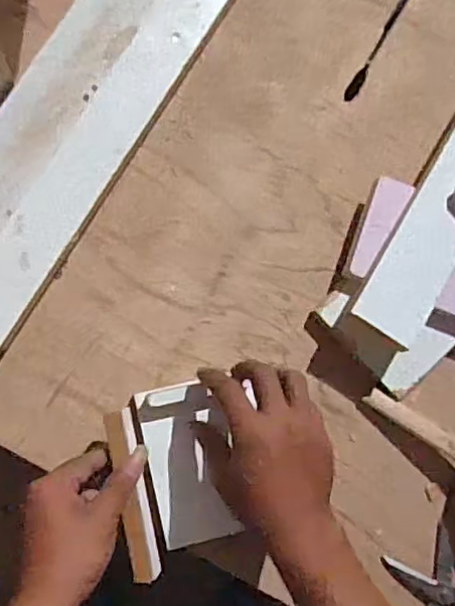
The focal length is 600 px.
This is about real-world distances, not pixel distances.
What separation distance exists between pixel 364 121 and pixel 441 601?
47.4cm

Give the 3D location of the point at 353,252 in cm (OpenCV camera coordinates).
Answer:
(11.9, -4.8, 57.7)

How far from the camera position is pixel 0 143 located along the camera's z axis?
0.533 metres

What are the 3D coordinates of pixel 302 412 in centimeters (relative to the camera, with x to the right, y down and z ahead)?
(5.8, 8.5, 47.1)

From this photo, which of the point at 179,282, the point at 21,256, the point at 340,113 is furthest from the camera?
the point at 340,113

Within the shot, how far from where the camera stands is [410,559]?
0.580 meters

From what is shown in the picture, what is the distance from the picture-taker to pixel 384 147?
63.2 cm

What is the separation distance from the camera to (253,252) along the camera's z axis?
0.581 metres

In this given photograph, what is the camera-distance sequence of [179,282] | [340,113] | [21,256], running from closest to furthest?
[21,256] < [179,282] < [340,113]

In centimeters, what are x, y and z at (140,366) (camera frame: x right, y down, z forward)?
(-8.1, 5.9, 55.3)

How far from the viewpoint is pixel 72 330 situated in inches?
21.49

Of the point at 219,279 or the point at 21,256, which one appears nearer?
the point at 21,256

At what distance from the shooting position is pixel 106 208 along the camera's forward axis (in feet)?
1.848

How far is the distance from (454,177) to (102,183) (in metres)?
0.319

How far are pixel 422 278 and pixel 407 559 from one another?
27.0 cm

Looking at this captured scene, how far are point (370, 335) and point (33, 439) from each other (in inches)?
12.71

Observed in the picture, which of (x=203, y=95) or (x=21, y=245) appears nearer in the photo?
(x=21, y=245)

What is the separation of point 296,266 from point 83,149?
226 millimetres

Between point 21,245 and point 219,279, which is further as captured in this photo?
point 219,279

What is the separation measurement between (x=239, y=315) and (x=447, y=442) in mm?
225

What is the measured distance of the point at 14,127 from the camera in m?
0.535

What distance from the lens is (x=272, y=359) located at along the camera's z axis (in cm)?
57.5

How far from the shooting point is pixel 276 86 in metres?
0.603
